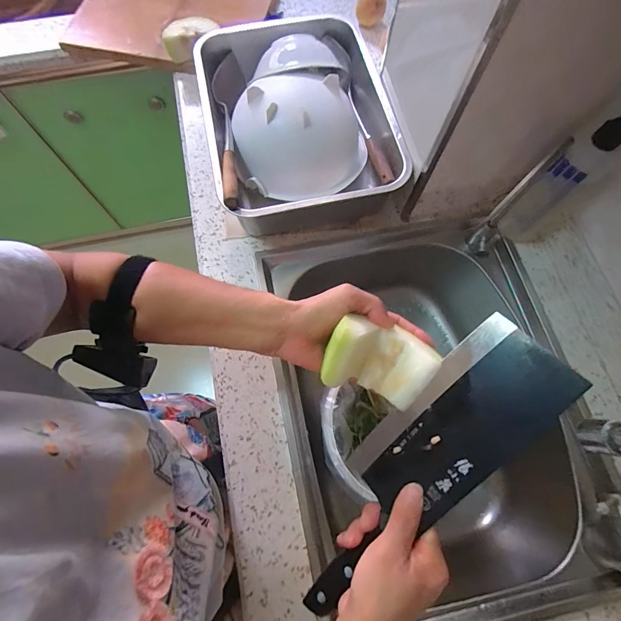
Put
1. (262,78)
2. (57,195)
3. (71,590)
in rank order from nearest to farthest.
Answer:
(71,590)
(262,78)
(57,195)

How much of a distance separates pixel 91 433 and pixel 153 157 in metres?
1.027

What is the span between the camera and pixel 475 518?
62.5 cm

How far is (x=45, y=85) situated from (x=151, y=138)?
0.254 meters

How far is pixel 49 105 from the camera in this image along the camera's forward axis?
84.5 cm

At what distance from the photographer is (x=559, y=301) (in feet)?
1.870

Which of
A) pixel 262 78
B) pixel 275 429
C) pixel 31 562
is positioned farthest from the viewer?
pixel 262 78

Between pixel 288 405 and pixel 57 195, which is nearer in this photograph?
pixel 288 405

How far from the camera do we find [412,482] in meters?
0.295

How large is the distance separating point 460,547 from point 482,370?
18.13 inches

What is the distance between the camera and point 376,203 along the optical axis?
60.3 cm

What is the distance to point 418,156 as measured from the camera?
0.519m

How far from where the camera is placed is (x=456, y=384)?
0.298 meters

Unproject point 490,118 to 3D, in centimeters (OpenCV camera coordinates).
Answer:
(21.3, -22.7, 42.5)

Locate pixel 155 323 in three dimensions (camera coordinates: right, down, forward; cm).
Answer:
(-13.9, 1.2, 31.4)

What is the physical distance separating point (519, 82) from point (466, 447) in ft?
1.244

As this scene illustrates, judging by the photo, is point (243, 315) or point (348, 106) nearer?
point (243, 315)

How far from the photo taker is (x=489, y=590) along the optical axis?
46.6cm

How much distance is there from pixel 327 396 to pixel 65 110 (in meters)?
0.963

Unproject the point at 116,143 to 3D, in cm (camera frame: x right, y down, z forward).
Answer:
(-55.1, -47.4, 98.8)

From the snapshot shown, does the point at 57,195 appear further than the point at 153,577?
Yes

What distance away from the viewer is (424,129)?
1.723 ft

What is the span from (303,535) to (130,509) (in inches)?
10.35
